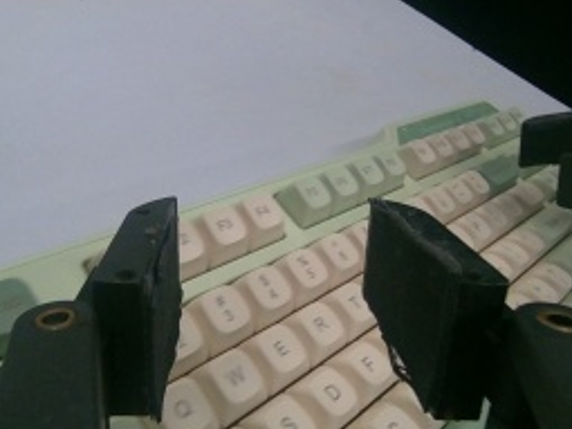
Query: Which is farther out, point (328, 102) or point (297, 254)?
A) point (297, 254)
B) point (328, 102)
Result: B)
Query: What is the distance between the camera and point (279, 216)?
A) 0.33 m
B) 0.60 m
C) 1.09 m
D) 0.18 m
Result: D)
Query: Looking at this photo, what's the depth of point (169, 88)?
A) 0.18 m
B) 0.29 m
C) 0.11 m
D) 0.48 m
Result: B)
